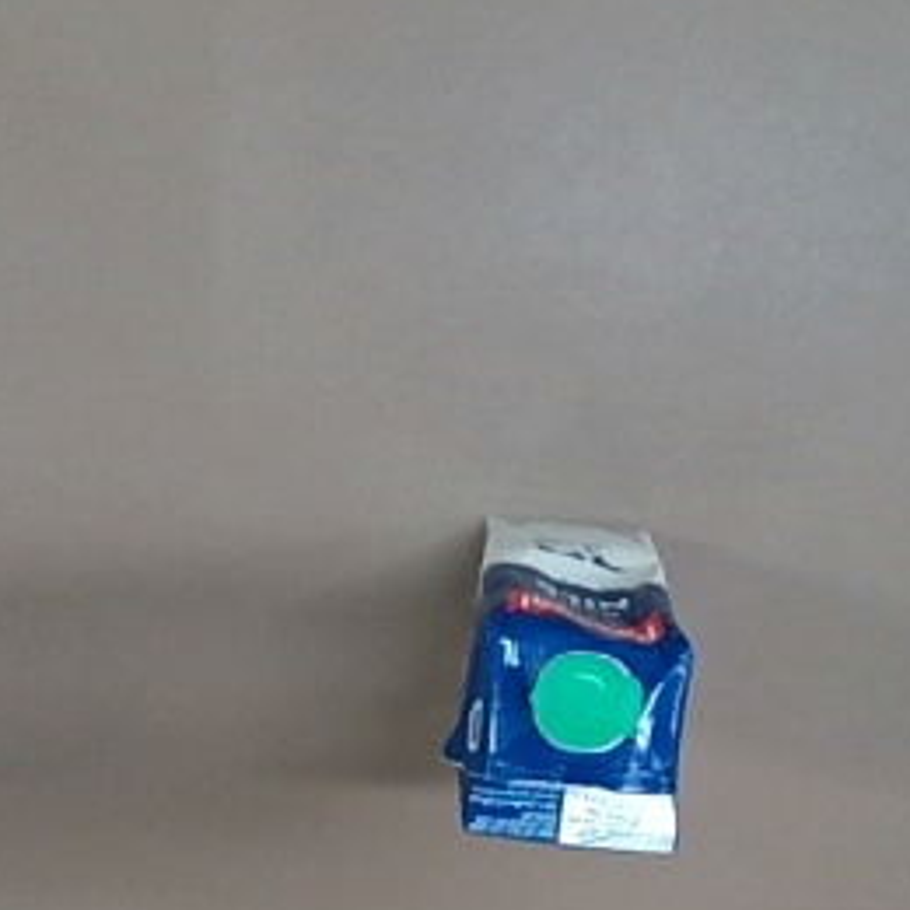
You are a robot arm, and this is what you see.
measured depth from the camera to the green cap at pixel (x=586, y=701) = 44 centimetres
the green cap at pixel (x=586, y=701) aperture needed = 4 centimetres
